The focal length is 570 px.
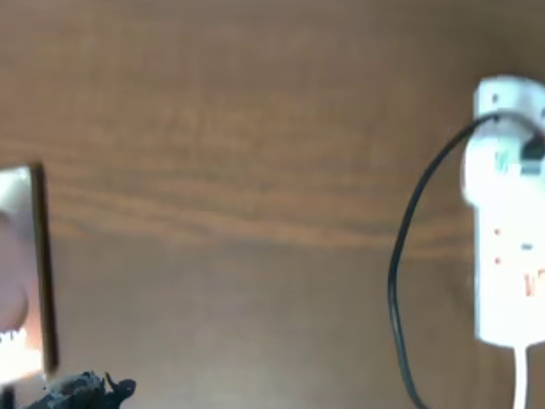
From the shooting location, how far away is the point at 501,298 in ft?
1.301

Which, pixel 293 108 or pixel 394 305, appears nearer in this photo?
pixel 394 305

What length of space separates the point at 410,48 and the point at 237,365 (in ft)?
0.959

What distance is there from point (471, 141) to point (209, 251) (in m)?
0.218

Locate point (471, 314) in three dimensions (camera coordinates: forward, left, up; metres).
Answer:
(0.421, -0.152, -0.085)

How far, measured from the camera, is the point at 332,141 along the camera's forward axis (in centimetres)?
46.6

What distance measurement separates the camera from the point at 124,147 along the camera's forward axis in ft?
1.609

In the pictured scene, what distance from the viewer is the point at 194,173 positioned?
1.565ft

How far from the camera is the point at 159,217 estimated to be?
0.473 metres

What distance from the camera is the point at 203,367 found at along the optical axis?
1.454ft

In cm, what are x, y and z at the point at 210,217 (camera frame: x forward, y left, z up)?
(46.7, 4.6, -1.0)

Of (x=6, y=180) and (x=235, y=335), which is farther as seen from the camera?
(x=6, y=180)

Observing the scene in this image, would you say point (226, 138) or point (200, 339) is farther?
point (226, 138)

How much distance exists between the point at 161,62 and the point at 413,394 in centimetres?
33.7

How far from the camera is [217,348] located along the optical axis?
0.445 m

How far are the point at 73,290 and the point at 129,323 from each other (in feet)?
0.169

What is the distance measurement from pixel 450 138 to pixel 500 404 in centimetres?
21.1

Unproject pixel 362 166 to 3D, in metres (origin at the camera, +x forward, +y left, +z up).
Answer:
(0.458, -0.073, 0.031)

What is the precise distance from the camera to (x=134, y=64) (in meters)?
0.505

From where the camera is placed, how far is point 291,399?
1.406 feet

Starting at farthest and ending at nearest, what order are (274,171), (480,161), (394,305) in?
(274,171)
(394,305)
(480,161)

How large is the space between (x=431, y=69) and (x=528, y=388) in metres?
0.267

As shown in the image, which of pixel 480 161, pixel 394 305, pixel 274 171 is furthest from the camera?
pixel 274 171
